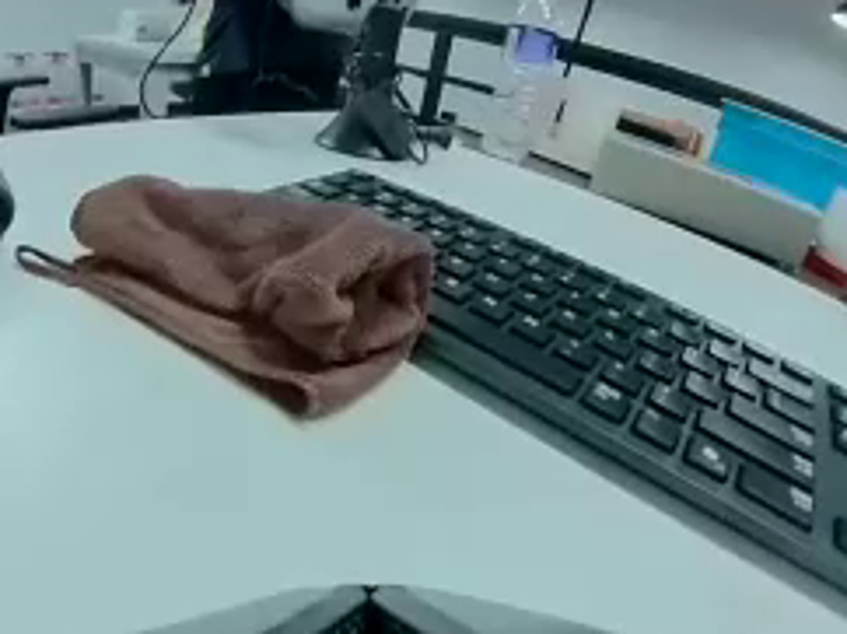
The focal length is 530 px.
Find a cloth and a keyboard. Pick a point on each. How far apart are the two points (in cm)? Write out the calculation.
Cloth: at (309, 295), depth ≈ 16.9 cm
Keyboard: at (799, 471), depth ≈ 14.8 cm
Offset in the image plane ≈ 17.7 cm
Depth offset = 16.9 - 14.8 = 2.1 cm
Total distance = √(offset in the image plane² + depth offset²) = √(17.7² + 2.1²) = 17.8 cm
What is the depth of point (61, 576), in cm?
10.3
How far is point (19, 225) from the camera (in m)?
0.25
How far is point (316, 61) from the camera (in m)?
1.13
